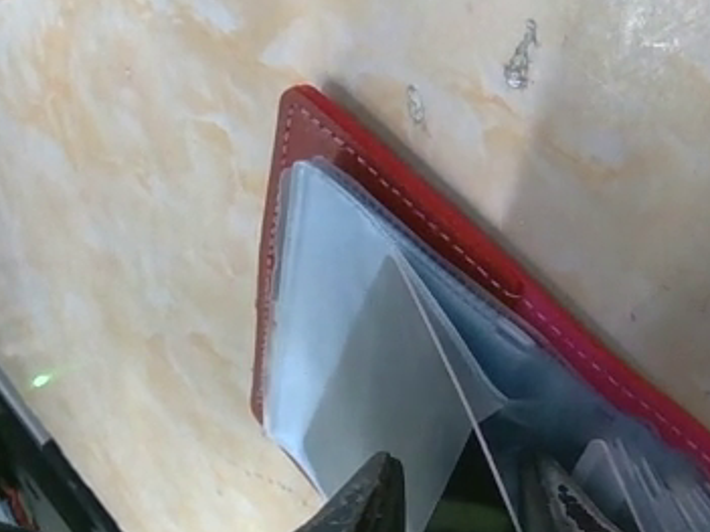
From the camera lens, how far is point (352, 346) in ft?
0.560

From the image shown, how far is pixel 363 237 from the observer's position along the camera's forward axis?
0.156 metres

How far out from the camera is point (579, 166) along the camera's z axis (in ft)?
0.406

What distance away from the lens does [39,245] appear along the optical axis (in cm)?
33.3

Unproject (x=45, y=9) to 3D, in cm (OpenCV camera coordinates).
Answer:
(-7.9, -6.6, 24.9)

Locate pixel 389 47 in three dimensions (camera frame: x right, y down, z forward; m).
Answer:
(0.006, -0.035, 0.147)

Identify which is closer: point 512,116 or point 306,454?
point 512,116

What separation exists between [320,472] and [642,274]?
4.13 inches

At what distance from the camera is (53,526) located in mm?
449

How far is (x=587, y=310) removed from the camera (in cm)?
13.2

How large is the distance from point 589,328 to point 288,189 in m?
0.067

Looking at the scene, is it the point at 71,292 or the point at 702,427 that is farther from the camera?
the point at 71,292

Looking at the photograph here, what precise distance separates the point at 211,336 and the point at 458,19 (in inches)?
5.34

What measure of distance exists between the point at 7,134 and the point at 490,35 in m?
0.226

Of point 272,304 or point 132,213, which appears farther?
point 132,213

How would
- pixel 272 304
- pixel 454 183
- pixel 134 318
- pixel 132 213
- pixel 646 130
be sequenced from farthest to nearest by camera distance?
pixel 134 318, pixel 132 213, pixel 272 304, pixel 454 183, pixel 646 130

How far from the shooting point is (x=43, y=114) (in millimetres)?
278

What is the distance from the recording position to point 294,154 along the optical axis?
0.571ft

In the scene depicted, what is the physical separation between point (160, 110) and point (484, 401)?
11.9 centimetres

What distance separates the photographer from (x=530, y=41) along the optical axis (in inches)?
4.84

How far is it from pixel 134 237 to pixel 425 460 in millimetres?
131

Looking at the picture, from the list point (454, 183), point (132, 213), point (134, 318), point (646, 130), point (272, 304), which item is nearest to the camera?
point (646, 130)

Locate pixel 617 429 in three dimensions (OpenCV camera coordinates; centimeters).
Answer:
(4.0, 2.5, 12.7)
